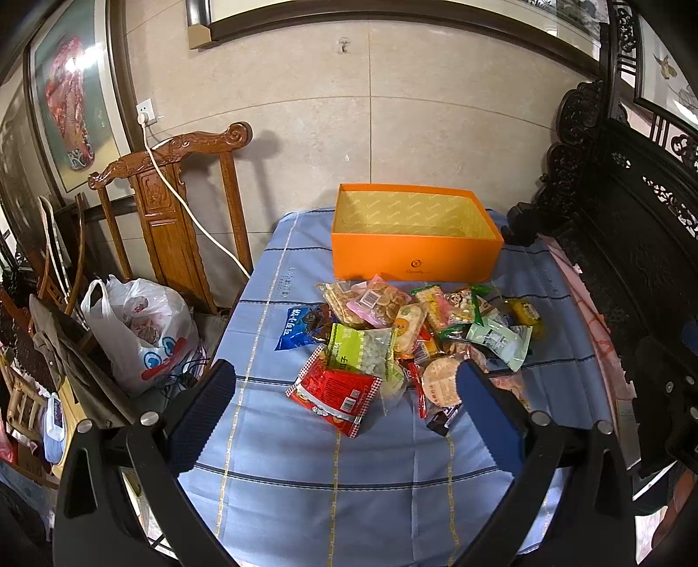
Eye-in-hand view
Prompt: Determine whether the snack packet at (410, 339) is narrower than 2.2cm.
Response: No.

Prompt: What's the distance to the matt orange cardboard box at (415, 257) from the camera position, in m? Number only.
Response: 0.495

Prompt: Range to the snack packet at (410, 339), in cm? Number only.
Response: 36.5

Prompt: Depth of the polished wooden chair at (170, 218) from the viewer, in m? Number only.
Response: 0.627

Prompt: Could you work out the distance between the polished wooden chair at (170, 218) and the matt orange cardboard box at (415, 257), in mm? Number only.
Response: 656

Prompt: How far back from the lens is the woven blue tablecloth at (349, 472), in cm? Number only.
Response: 30.1

